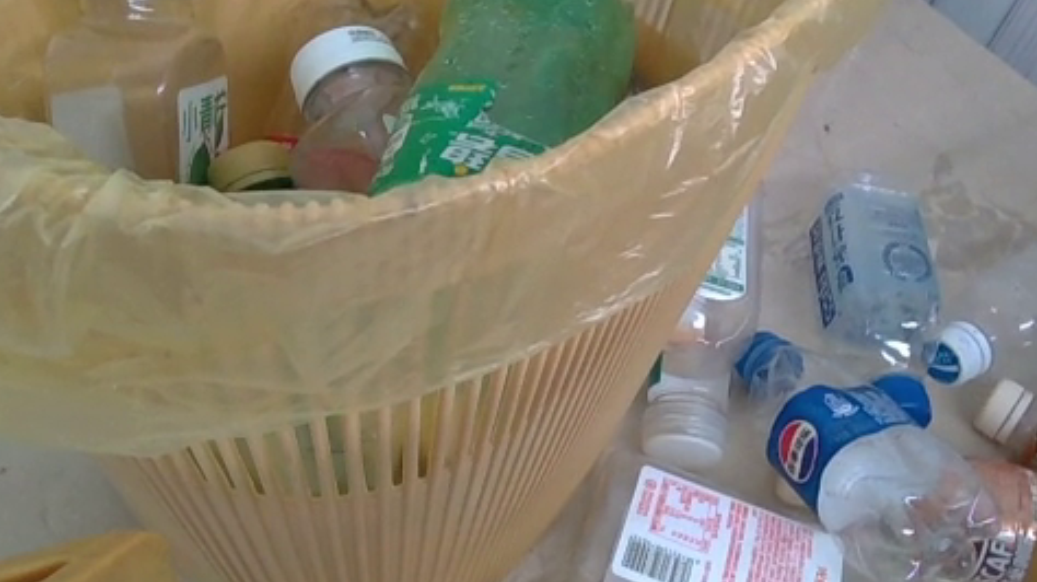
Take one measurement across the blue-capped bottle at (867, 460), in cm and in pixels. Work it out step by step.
True size: about 12.6 cm
Edges: (802, 351), (939, 578)
Size in the image = sqrt((939 - 802)^2 + (578 - 351)^2) = 265 px
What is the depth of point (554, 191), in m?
0.118
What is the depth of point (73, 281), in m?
0.101
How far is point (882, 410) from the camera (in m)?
0.373
